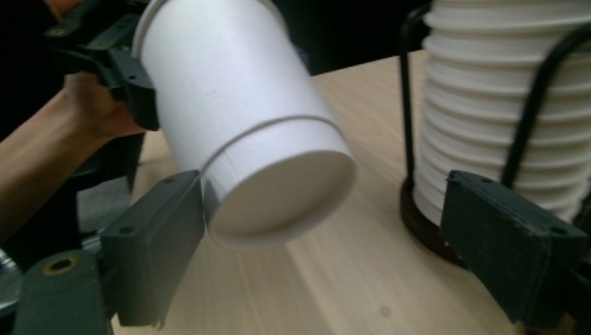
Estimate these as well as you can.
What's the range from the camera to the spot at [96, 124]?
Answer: 23 cm.
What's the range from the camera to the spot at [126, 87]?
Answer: 13 cm.
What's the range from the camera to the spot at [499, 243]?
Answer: 7 cm.
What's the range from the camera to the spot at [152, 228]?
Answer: 6 cm.
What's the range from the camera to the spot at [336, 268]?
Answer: 19 cm.
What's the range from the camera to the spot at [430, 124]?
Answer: 17 cm.
